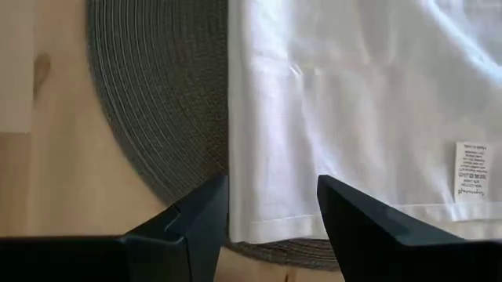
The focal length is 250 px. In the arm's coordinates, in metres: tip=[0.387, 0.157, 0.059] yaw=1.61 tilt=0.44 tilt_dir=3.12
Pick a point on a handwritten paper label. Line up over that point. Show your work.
Handwritten paper label: at (474, 153)
Going straight down, the gripper lands at: (263, 176)
Error right in the image ~ 0.159 m
Error up in the image ~ 0.016 m
Image right, in the arm's axes = (cos(yaw), sin(yaw)) = (cos(1.61), sin(1.61)) = (-0.039, 0.999)
Image up, in the arm's axes = (-sin(yaw), cos(yaw)) = (-0.999, -0.039)
Move = error right * image right + error up * image up = 0.159 * (-0.039, 0.999) + 0.016 * (-0.999, -0.039) = (-0.022, 0.158) m
Goal = tip + move = (0.387, 0.157) + (-0.022, 0.158) = (0.365, 0.315) m
Distance to move = sqrt((-0.022)**2 + 0.158**2) = 0.160 m
Lined up to begin with (within 0.02 m)? 0.160 >= 0.02, so no
